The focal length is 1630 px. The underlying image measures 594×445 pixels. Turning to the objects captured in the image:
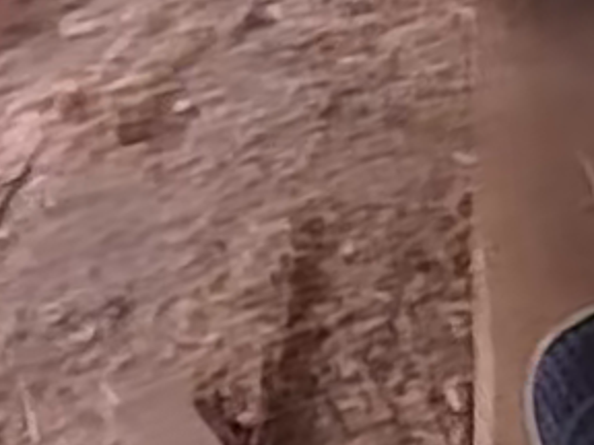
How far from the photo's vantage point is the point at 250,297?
3.029 ft

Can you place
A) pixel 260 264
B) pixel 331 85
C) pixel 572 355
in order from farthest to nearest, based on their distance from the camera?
1. pixel 331 85
2. pixel 260 264
3. pixel 572 355

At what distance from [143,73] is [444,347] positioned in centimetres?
30.8

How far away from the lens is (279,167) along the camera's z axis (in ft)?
3.301

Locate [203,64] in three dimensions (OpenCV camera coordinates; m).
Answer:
(-0.061, -0.103, 1.079)

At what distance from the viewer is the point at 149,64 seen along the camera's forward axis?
1.086 m

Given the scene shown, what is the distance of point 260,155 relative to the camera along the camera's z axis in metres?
1.016

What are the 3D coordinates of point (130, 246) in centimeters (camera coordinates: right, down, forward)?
(-9.9, 1.4, 98.1)

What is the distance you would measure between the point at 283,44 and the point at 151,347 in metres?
0.256

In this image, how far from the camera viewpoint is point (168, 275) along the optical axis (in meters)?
0.956

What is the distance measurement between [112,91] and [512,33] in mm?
272

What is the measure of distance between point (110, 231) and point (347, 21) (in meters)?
0.236

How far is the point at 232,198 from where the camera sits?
99.5cm

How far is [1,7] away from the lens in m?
1.162

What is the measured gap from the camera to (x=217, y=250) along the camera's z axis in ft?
3.159

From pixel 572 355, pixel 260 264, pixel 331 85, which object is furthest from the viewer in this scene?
pixel 331 85

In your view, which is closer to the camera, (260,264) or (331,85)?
(260,264)

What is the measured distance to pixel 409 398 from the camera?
34.43 inches

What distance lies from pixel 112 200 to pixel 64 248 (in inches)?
1.74

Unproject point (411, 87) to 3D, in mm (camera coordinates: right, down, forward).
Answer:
(74, -87, 1051)

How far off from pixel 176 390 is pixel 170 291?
3.57 inches
